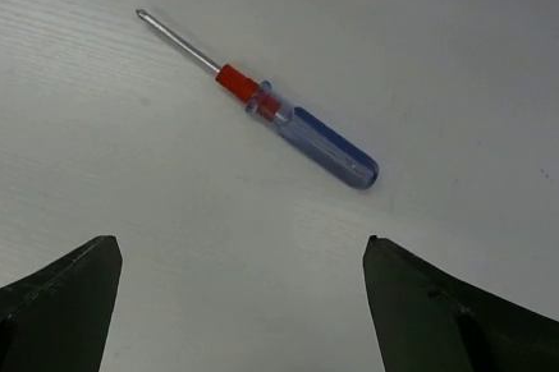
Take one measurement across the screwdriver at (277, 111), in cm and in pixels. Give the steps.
Real span ≈ 15.9 cm
Edge pixels: (137, 9), (373, 181)
Span in pixels = √((373 − 137)² + (181 − 9)²) = 292 px
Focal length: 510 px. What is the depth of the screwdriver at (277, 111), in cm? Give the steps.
Depth = focal length × real span ÷ span in pixels = 510 × 15.9 ÷ 292 = 27.8 cm
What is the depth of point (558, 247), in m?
0.28
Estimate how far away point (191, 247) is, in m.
0.28
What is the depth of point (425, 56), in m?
0.28
